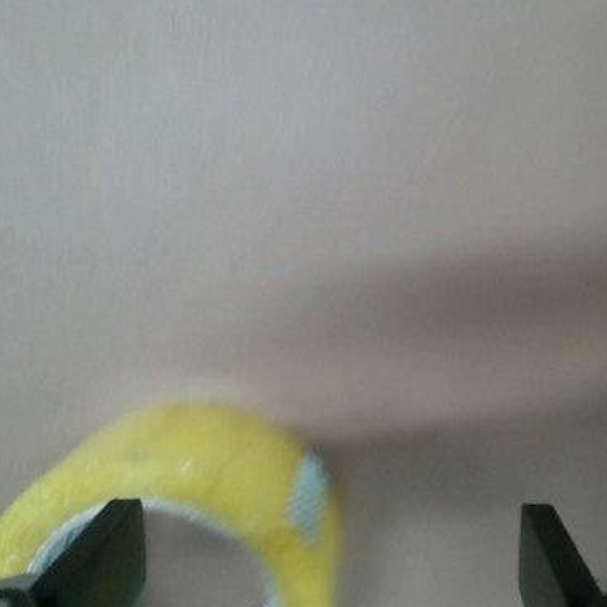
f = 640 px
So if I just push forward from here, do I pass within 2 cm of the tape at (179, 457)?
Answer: No
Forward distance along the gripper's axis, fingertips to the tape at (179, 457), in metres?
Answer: 0.037 m
